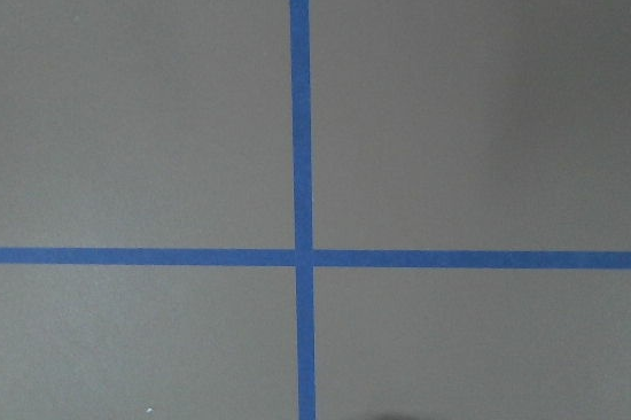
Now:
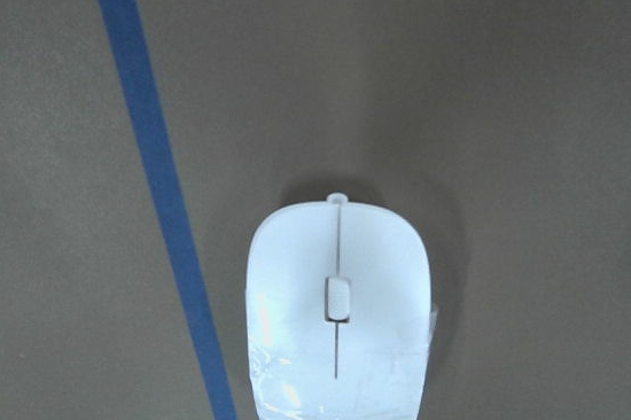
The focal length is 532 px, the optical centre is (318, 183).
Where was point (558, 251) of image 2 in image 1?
out of view
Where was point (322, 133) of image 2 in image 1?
[394, 392]
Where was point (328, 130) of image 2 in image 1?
[397, 390]
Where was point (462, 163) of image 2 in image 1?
[464, 412]
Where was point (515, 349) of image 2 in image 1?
out of view
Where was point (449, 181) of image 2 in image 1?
out of view
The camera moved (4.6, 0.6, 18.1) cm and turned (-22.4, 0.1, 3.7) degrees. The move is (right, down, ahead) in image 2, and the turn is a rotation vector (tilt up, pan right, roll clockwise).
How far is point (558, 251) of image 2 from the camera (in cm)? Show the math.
In image 1: out of view, so can't triangulate
Estimated depth ≈ 17.1 cm
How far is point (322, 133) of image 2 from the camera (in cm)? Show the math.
In image 1: (394, 392)
Lens distortion: small
With the camera's turn undone = (394, 392) rotated by (22.4, -0.1, -3.7) degrees = (394, 169)
Shift in x = 394 − 322 = 72 px
Pixels from centre = 394 − 318 = 76 px
Depth = (focal length × move right − pixels from centre × move ahead) ÷ shift = (532 × 4.6 − 76 × 18.1) ÷ 72 = (2447.2 − 1375.6) ÷ 72 = 1071.6 ÷ 72 = 14.9 cm
